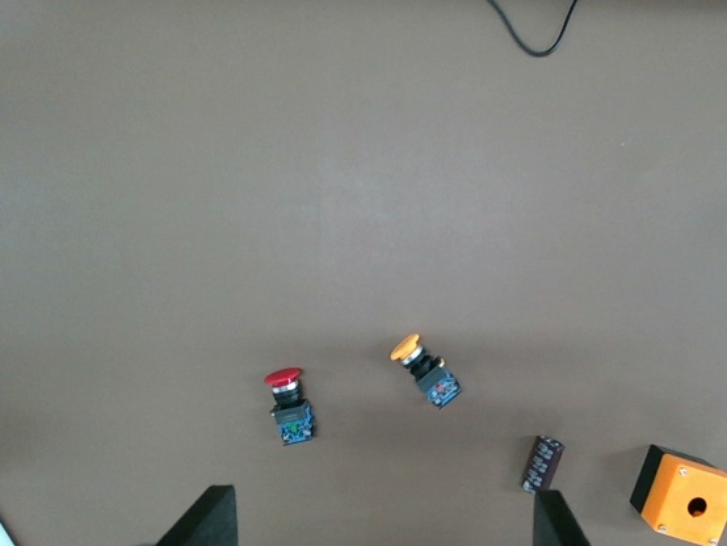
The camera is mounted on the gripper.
**Camera-to-red button range, in cm? Number only.**
54.3

**Check: the red button lies to the left of the end effector? Answer yes or no.**
yes

